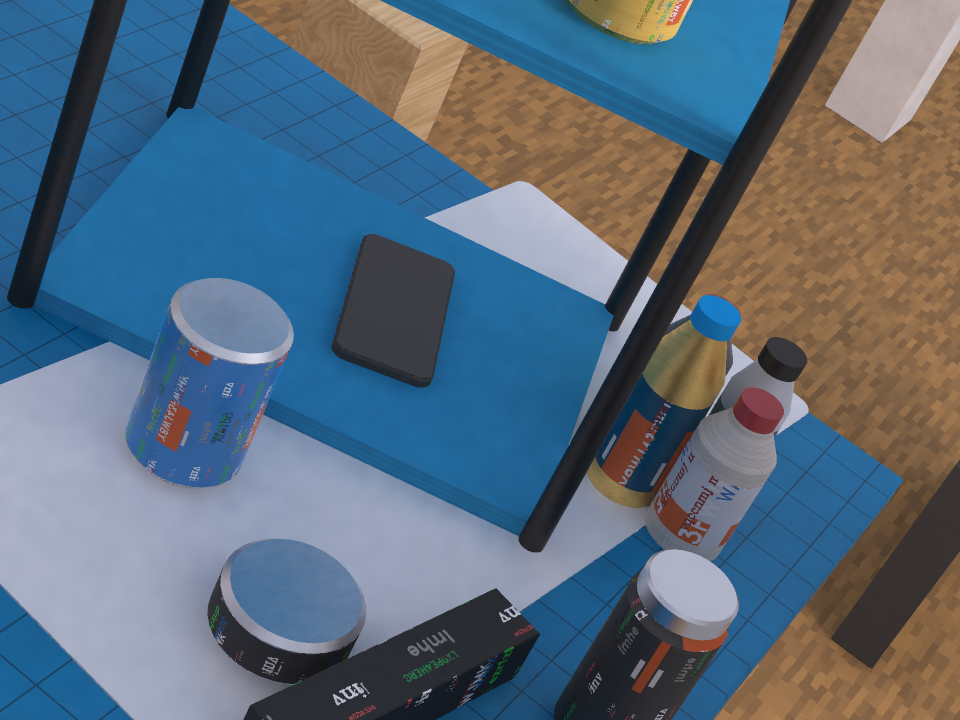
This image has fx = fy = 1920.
The segment joining the can at column 285, row 610 and the bottle at column 666, row 406 has a length of 0.31 meters.
From where the picture was taken, the surface at column 461, row 119 is about 3.11 meters away.
Between the can at column 285, row 610 and the bottle at column 666, row 406, the greater distance from the camera belongs to the bottle.
The scene depth at the surface at column 223, row 448 is 1.13 meters.
In this image, the depth of the surface at column 163, row 414 is roughly 1.12 meters.
